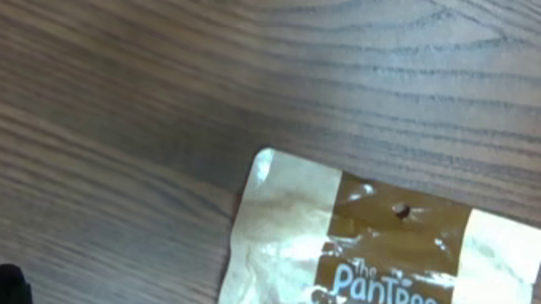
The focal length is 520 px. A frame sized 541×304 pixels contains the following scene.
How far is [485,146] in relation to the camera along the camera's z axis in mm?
257

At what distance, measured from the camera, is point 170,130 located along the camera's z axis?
10.07 inches

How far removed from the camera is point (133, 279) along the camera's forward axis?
0.274 metres

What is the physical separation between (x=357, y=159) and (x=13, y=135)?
0.550 ft

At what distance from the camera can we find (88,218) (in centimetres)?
26.6

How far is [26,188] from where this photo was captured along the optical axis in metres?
0.263

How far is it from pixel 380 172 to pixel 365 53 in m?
0.060

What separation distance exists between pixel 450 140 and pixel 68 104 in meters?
0.188

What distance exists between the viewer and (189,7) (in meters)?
0.242

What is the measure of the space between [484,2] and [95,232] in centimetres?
22.3

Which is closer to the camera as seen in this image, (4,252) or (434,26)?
(434,26)

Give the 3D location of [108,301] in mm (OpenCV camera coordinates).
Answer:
(-83, 76, 277)

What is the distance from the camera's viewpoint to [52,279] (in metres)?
0.274

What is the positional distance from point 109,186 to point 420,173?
155 millimetres

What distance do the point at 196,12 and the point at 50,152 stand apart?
0.324 ft

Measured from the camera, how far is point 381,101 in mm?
252

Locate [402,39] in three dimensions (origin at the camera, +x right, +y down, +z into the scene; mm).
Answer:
(64, -55, 245)

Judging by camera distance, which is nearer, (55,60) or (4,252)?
(55,60)

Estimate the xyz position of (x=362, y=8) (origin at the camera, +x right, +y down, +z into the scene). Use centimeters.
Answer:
(4.4, -6.8, 24.2)

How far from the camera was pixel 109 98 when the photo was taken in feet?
0.827

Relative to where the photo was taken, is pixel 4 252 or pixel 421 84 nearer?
pixel 421 84
